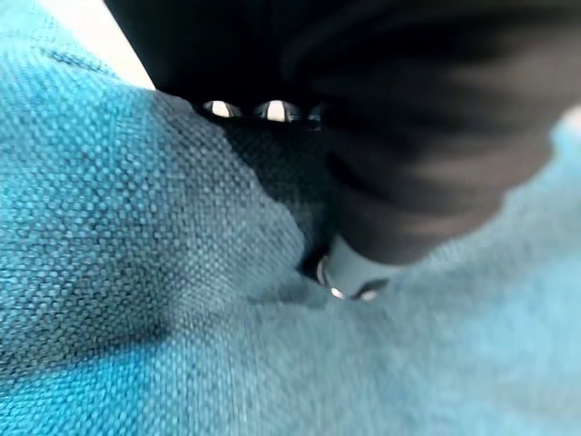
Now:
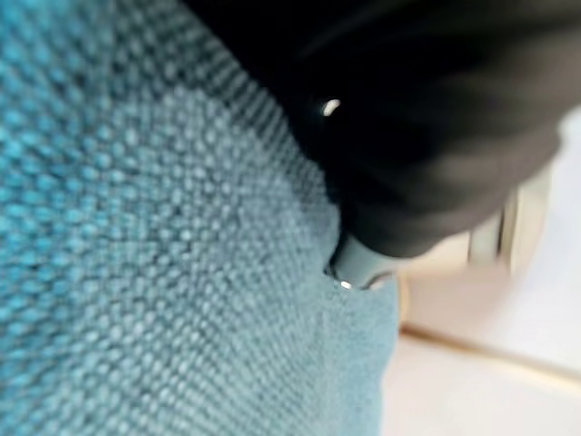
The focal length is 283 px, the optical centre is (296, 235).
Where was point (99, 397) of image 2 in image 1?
out of view
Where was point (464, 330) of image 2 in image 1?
out of view
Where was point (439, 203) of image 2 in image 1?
on the gripper
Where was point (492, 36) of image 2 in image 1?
on the gripper
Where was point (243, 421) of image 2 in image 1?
out of view
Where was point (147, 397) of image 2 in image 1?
out of view
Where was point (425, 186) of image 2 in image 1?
on the gripper
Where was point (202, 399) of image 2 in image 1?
out of view
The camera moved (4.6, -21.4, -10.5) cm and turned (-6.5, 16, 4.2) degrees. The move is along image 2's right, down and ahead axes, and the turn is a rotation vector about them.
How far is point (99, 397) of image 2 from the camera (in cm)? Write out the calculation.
Match in image 1: out of view, so can't triangulate
Depth ~ 5.0 cm
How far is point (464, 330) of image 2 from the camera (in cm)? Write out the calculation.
Match in image 1: out of view, so can't triangulate
Depth ~ 82.7 cm
